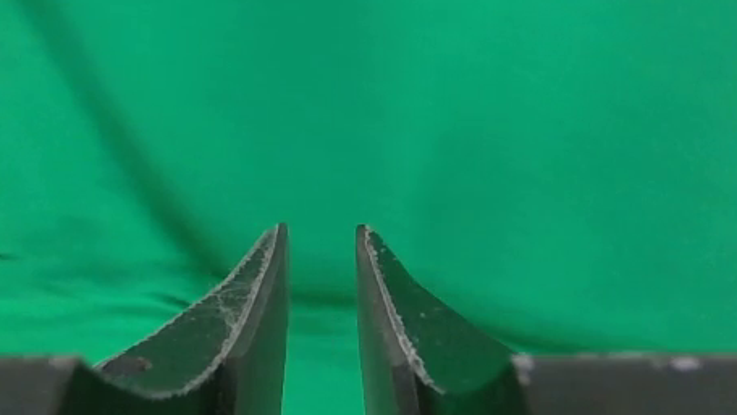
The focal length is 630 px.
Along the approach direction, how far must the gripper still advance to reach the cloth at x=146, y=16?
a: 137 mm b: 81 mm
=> a
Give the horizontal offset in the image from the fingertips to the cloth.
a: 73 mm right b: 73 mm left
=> b
